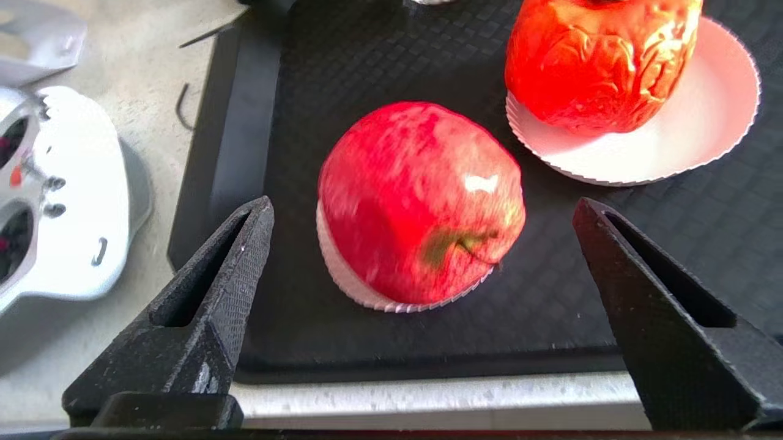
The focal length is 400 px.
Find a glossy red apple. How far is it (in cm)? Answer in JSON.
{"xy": [404, 184], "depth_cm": 13.4}
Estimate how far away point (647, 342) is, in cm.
8.4
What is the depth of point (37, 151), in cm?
25.1
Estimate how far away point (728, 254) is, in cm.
16.4
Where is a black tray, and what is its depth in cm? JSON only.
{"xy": [379, 342], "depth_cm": 19.7}
